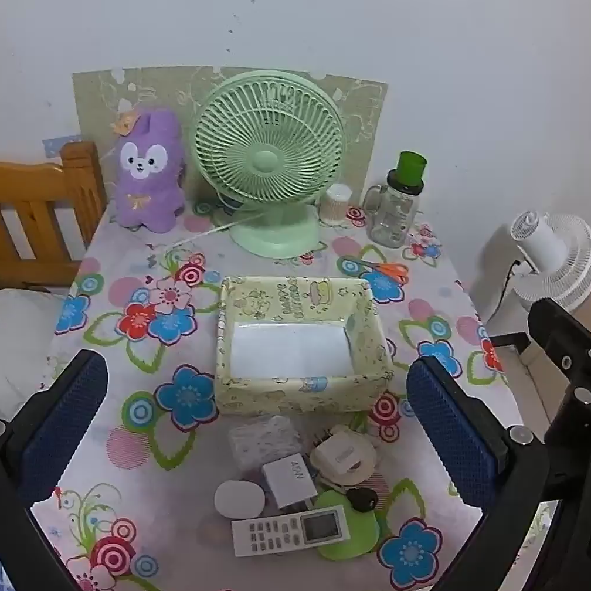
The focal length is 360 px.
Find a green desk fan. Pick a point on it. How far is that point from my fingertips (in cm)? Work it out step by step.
Where the fingertips would meet: pixel (254, 343), depth ≈ 13.1 cm
Green desk fan: pixel (268, 132), depth ≈ 44.0 cm
Ahead = object depth - fingertip depth = 44.0 - 13.1 = 30.9 cm
Right of the fingertips ≈ 1.7 cm
Down from the fingertips ≈ -18.4 cm
Distance = √(ahead² + right² + down²) = √(30.9² + 1.7² + (-18.4)²) = 36.0 cm
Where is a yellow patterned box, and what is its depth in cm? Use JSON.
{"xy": [301, 343], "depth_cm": 49.6}
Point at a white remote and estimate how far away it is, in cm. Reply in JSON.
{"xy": [295, 532], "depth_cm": 29.0}
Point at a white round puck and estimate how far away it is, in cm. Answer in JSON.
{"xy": [239, 500], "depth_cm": 33.2}
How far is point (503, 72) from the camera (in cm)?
56.3
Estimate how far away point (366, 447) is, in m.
0.38
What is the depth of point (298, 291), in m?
0.48
